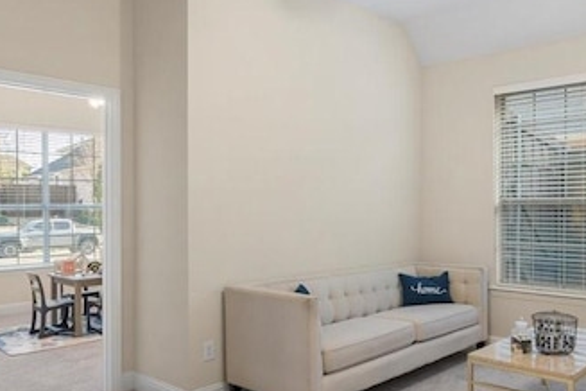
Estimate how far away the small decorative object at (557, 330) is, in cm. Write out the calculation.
Edges: (533, 332), (577, 332)
Physical size ~ 27.2 cm
Size in pixels = 577 - 533 = 44 px
Focal length ~ 560 px
Depth = focal length * physical size / size in pixels = 560 * 27.2 / 44 = 346.2 cm
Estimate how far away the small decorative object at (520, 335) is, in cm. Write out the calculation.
Edges: (523, 318), (523, 352)
Physical size ~ 21.4 cm
Size in pixels = 352 - 318 = 34 px
Depth = focal length * physical size / size in pixels = 560 * 21.4 / 34 = 352.5 cm
